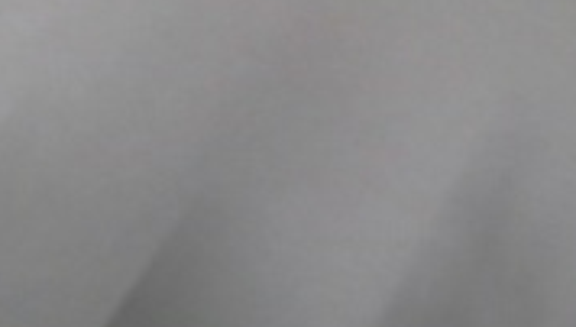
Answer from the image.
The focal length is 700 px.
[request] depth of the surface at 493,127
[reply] ~0.153 meters
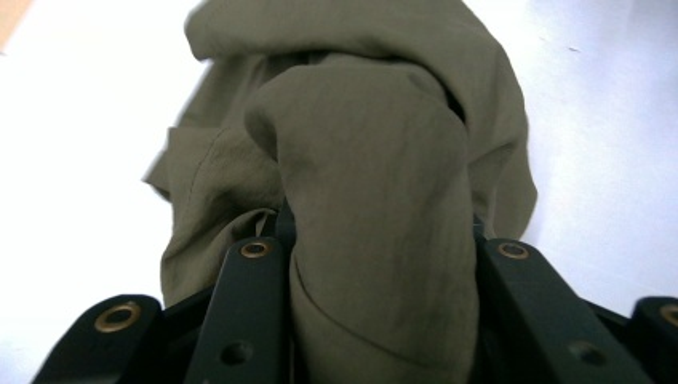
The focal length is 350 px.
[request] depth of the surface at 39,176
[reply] ~0.226 meters
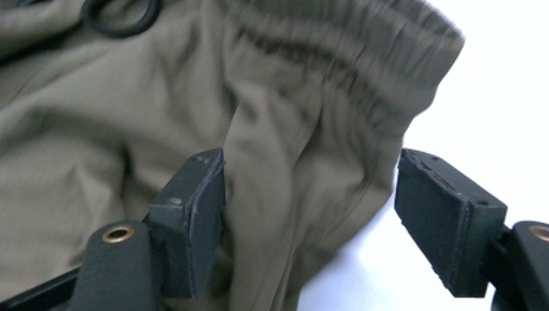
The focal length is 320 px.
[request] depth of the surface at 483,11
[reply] ~0.199 meters
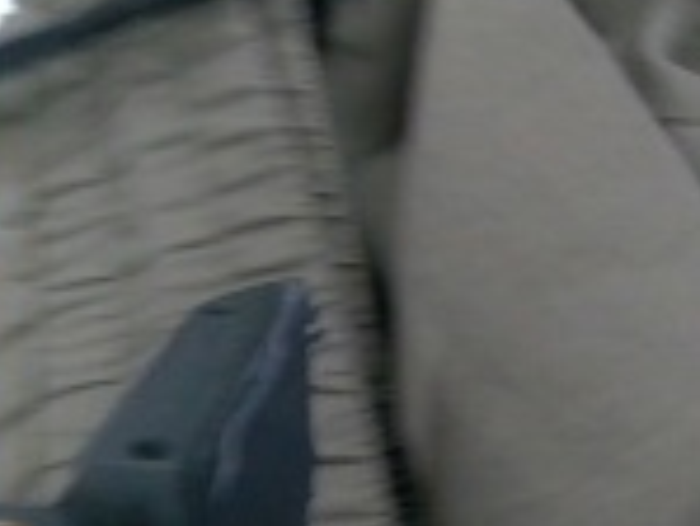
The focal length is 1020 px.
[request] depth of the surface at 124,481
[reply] ~0.076 meters
